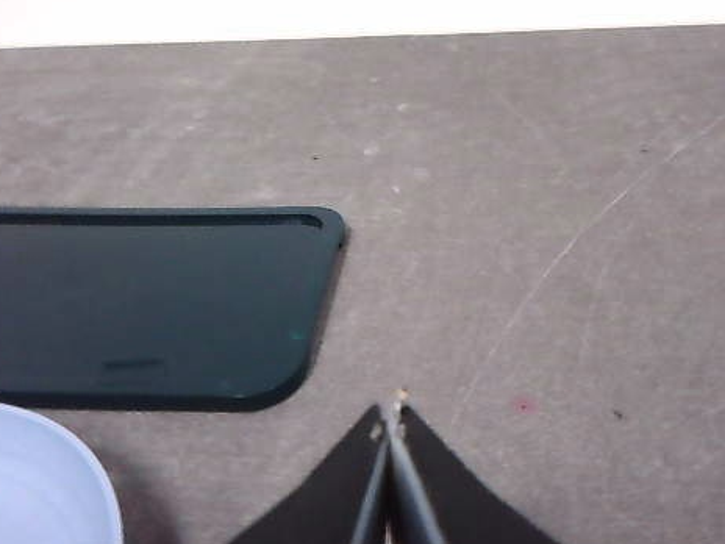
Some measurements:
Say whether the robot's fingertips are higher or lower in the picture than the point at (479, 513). higher
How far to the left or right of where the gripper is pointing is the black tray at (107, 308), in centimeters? 14.2 cm to the left
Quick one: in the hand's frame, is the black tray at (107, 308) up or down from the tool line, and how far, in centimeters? 6.6 cm down
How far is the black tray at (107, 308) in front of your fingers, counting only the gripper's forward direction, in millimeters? about 223 mm
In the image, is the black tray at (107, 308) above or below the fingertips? above
